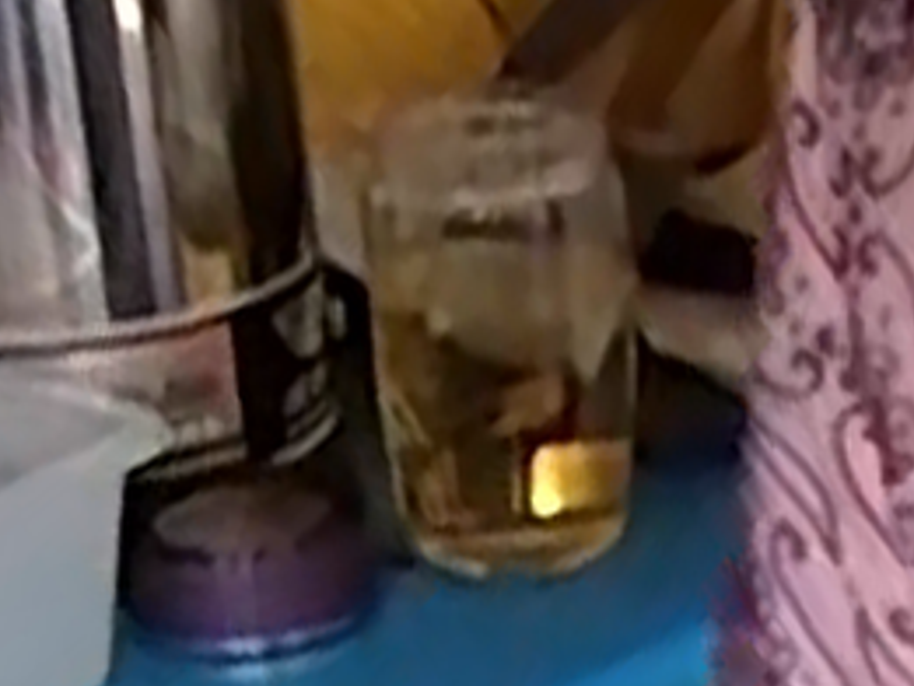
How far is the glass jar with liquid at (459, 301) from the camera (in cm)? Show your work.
Endpoints: (456, 91), (527, 575)
Actual size: about 14.8 cm
Apparent size = sqrt((527 - 456)^2 + (575 - 91)^2) = 489 px
Focal length: about 2790 px
Distance from the camera = focal length * actual size / apparent size = 2790 * 14.8 / 489 = 84.4 cm
